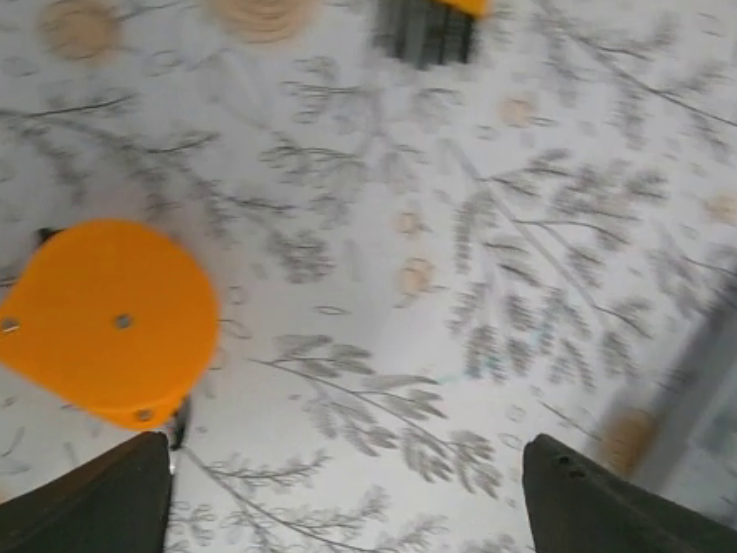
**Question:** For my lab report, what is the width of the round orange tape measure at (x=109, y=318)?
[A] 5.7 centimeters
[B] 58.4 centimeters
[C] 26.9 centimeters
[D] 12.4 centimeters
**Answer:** A

